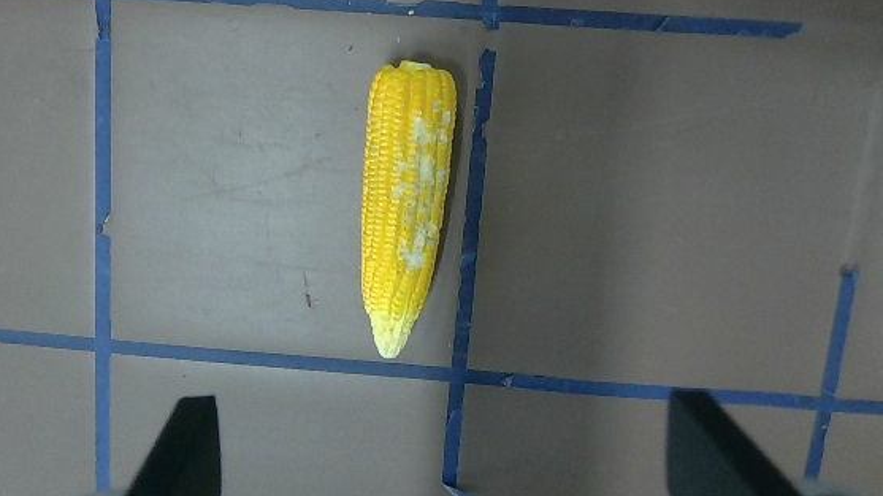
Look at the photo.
Input: How much more forward travel do the fingers need to be level with the corn @ column 412, row 97?
Output: 26.3cm
Input: To aim at the corn @ column 412, row 97, must I shift up or down in what my camera sees?
Output: Up
